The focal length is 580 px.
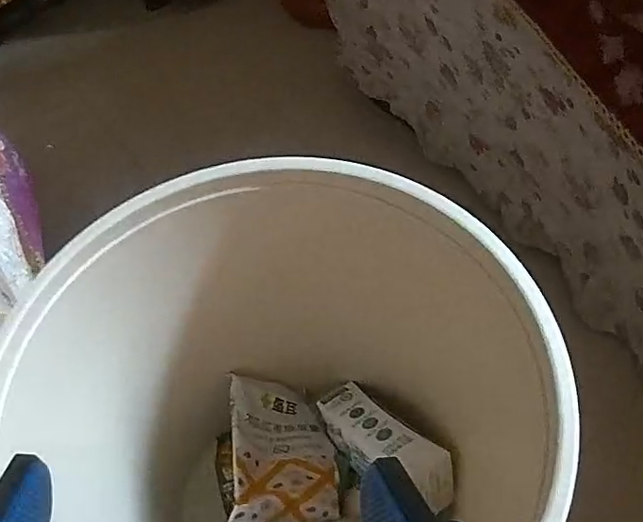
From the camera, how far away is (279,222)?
12.20 inches

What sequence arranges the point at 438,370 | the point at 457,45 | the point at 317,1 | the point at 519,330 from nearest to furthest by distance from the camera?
the point at 519,330 < the point at 438,370 < the point at 457,45 < the point at 317,1

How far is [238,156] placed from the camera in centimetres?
86.2

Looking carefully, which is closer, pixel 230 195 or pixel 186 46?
pixel 230 195

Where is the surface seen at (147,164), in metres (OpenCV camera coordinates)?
(-0.272, -0.157, 0.887)

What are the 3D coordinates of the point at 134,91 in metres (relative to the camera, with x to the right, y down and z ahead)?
(-0.341, -0.326, 1.023)

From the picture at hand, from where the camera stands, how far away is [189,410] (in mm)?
402

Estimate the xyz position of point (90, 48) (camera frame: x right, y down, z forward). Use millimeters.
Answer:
(-497, -491, 1170)

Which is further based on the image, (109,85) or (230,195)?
(109,85)

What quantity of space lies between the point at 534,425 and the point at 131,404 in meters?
0.248

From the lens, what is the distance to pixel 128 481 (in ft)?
1.154

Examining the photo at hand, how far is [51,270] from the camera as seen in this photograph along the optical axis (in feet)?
0.873

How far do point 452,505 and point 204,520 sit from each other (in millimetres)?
193

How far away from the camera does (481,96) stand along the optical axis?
22.49 inches

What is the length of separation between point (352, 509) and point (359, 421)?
6.2 cm

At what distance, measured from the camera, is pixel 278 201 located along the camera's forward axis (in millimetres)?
300

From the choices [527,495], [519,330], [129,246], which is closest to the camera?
[527,495]

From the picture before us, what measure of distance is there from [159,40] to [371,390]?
3.212 feet

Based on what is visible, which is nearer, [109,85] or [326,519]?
[326,519]

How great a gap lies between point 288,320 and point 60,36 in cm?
121.5

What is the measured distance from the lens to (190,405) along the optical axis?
40.2cm

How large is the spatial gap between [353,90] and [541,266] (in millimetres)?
432

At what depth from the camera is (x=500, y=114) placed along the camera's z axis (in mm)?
556
